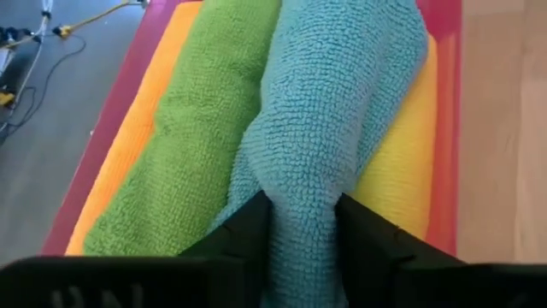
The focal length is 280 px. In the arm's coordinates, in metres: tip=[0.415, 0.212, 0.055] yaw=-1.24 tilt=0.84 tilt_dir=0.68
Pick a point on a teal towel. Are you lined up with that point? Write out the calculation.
Teal towel: pixel (343, 101)
Where the gripper would land, going straight down: (301, 205)
Gap right in the image ≈ 0.023 m
Gap up in the image ≈ 0.029 m
Image right, in the arm's axes = (cos(yaw), sin(yaw)) = (cos(-1.24), sin(-1.24)) = (0.325, -0.946)
Image up, in the arm's axes = (-sin(yaw), cos(yaw)) = (0.946, 0.325)
Move = gap right * image right + gap up * image up = 0.023 * (0.325, -0.946) + 0.029 * (0.946, 0.325) = (0.035, -0.012) m
Goal = tip + move = (0.415, 0.212) + (0.035, -0.012) = (0.450, 0.200) m
Length of the move = sqrt(0.035^2 + (-0.012)^2) = 0.037 m
Lined up (within 0.02 m)? 0.037 >= 0.02, so no
